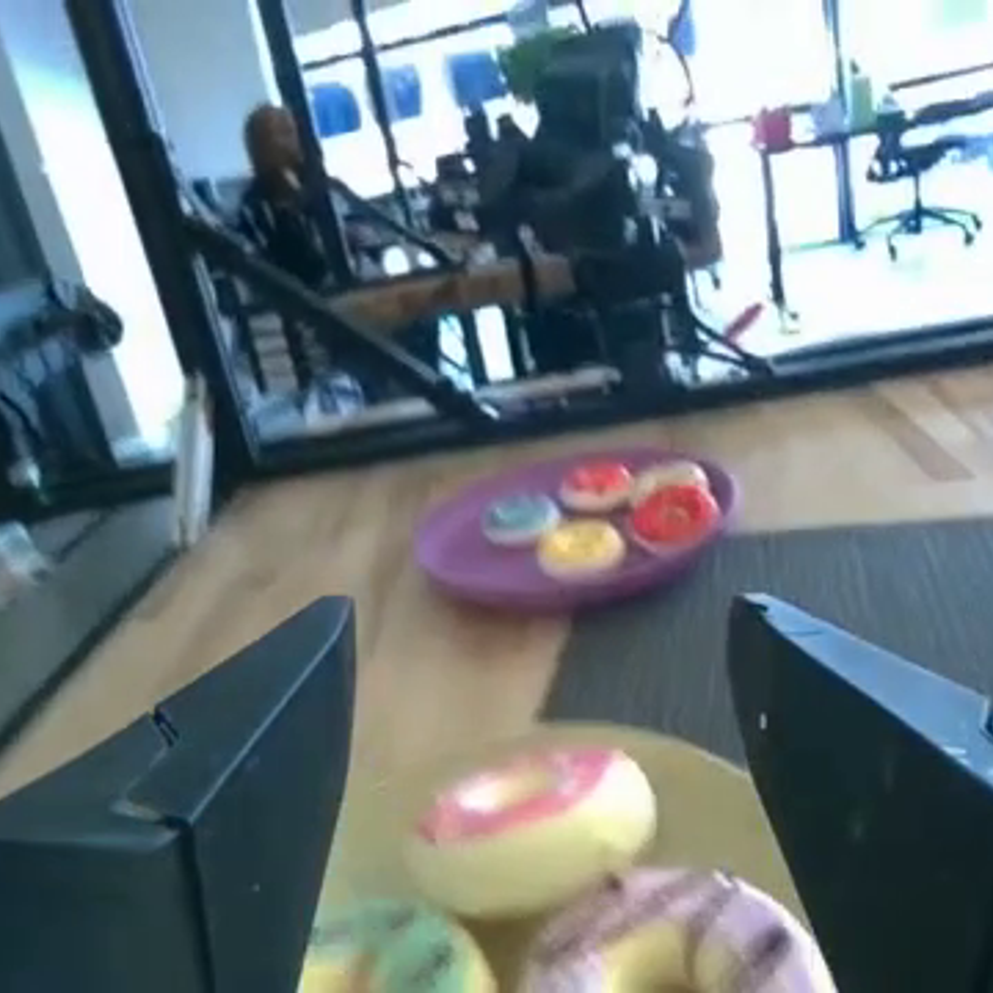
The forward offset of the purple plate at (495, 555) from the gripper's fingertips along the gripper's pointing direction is 402 mm.
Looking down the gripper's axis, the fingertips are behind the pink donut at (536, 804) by 126 mm.
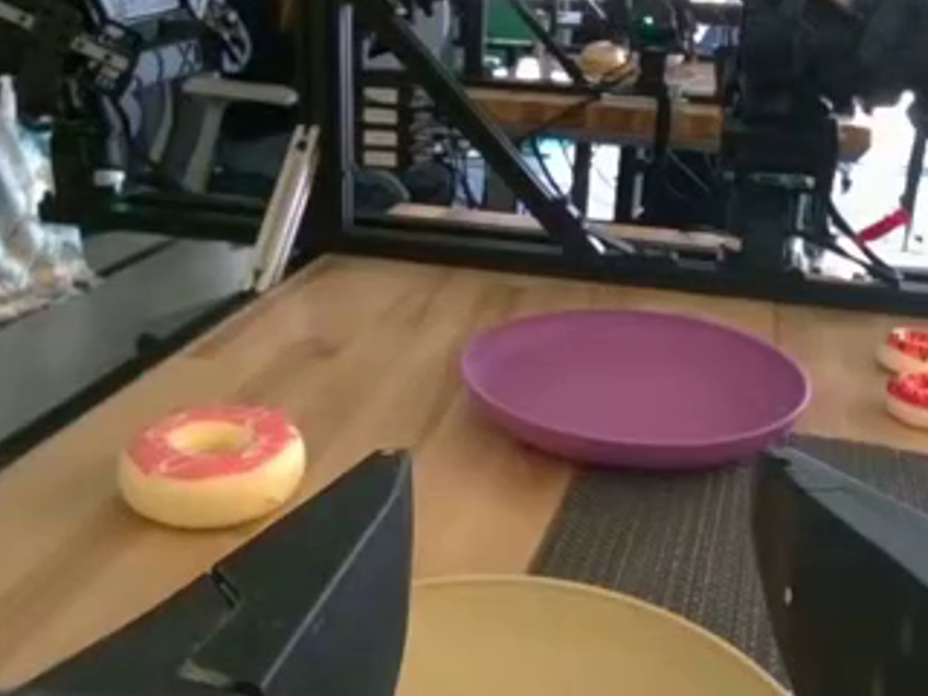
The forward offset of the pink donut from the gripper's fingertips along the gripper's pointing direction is 279 mm.
